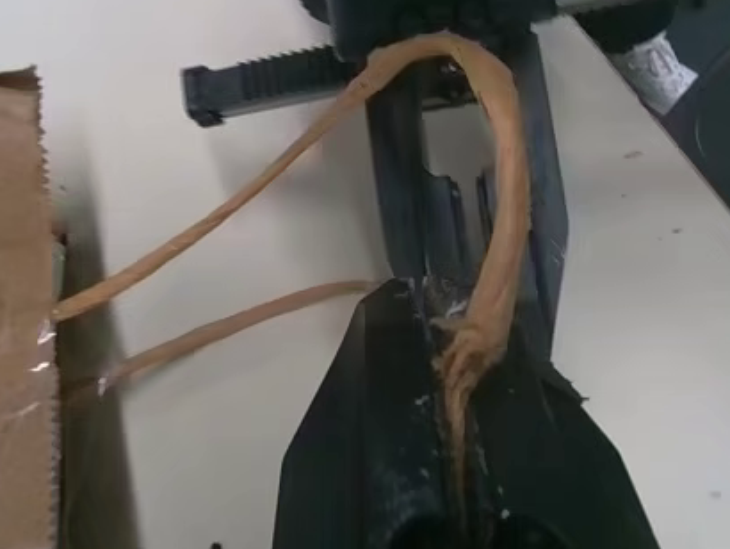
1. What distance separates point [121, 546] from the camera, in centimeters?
~14.9 cm
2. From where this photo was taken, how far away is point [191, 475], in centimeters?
~15.2 cm
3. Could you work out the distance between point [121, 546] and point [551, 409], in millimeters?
~115 mm
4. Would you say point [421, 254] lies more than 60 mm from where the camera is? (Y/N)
Y
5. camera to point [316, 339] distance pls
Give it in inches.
~6.3 in
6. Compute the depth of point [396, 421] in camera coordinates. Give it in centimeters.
~6.6 cm
